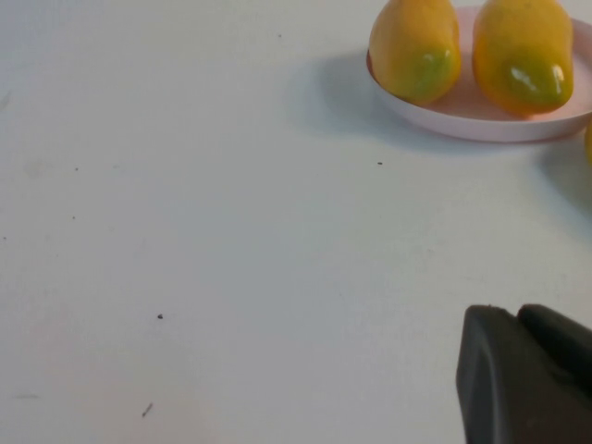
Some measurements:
<question>Between the pink plate @ <481, 125> and the spot at <173, 129>, which is further from where the shot was taken?</question>
<answer>spot at <173, 129></answer>
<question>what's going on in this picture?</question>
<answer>a pale, lightly marked surface with a plate of yellowish fruit-like things near the top right, and a dark gripper poking in at the bottom right.</answer>
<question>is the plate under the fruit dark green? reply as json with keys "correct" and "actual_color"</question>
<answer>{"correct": false, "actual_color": "pale pink"}</answer>
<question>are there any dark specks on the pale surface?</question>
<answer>yes, a few scattered ones</answer>
